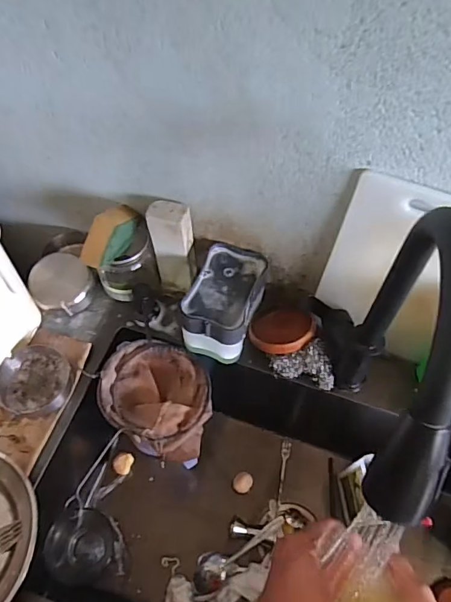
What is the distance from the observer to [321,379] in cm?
65.9

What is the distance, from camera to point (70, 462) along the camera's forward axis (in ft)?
2.589

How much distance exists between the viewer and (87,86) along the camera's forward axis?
0.530 meters

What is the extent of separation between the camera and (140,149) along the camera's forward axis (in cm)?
59.0

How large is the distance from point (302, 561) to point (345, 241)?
0.366 metres

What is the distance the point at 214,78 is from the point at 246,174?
0.123m

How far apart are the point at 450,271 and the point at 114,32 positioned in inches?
15.32

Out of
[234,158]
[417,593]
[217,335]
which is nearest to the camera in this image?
[417,593]

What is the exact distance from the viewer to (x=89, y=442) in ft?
2.685

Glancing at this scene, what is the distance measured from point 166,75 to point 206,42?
65 millimetres

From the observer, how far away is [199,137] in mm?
539

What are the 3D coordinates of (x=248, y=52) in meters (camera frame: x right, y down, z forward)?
(0.021, -0.230, 0.427)

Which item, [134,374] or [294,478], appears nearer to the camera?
[134,374]

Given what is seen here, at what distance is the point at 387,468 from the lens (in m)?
0.342

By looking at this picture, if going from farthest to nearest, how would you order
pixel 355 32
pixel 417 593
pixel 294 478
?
pixel 294 478
pixel 417 593
pixel 355 32

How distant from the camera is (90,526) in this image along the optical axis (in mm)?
758

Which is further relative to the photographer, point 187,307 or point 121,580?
point 121,580

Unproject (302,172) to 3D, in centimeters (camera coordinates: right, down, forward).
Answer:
(8.8, -14.5, 52.4)

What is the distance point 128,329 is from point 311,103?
432mm

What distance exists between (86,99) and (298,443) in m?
0.648

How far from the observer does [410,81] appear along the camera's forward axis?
0.403 meters

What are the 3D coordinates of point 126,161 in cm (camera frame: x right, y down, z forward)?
(-13.1, -18.5, 61.2)

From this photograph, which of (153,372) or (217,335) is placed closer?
(217,335)
